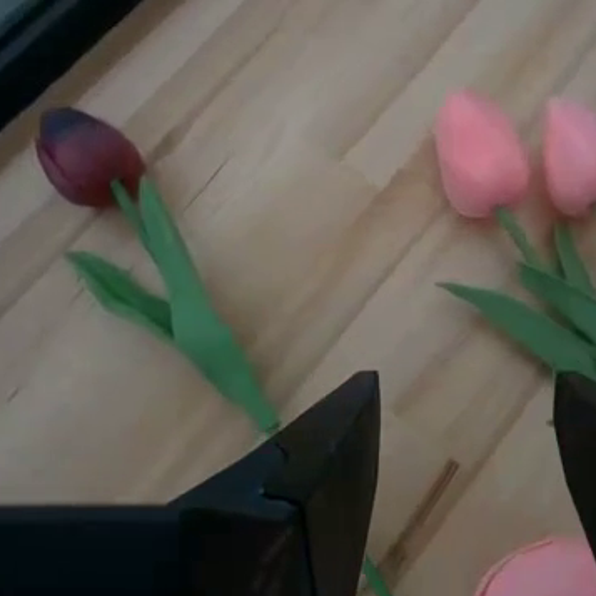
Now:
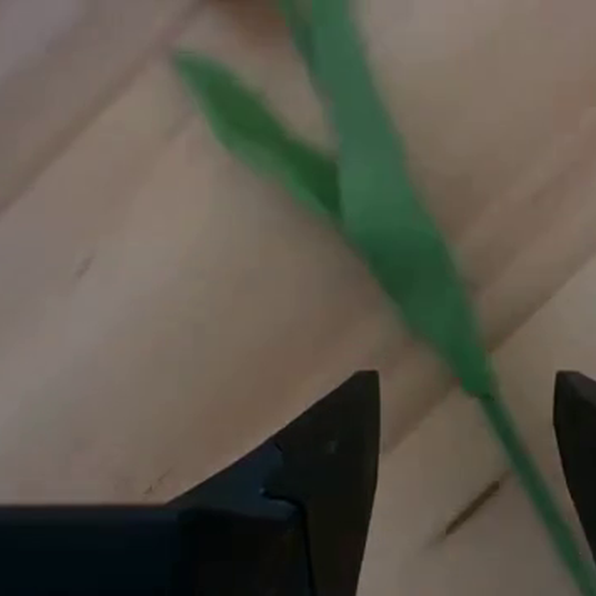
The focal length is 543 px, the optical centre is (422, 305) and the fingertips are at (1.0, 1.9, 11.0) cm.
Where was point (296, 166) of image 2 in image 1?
[150, 314]
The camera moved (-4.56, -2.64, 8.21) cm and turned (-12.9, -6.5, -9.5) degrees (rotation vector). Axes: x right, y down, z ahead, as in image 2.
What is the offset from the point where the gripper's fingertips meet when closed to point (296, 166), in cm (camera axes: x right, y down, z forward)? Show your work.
In image 1: (150, 314)
Lens distortion: small
With the camera's turn undone = (150, 314) rotated by (12.9, 6.5, 9.5) degrees = (228, 153)
Shift in x = 228 - 296 = -68 px
Pixels from centre = 228 - 422 = -194 px
Depth = (focal length × move right - pixels from centre × move ahead) / shift = (543 × (-4.56) - (-194) × 8.21) / (-68) = (-2476.08 - (-1592.74)) / (-68) = -883.34 / (-68) = 13.0 cm
Right of the camera = (x - centre x) × depth / focal length = (296 - 422) × 13.0 / 543 = -3.0 cm
Down from the camera = (y - centre y) × depth / focal length = (166 - 305) × 13.0 / 543 = -3.3 cm
Offset = (right, down, depth) - fingertips = (-3.0, -3.3, 13.0) - (1.0, 1.9, 11.0) = (-4.0, -5.2, 2.0) cm
Between the fingers? no
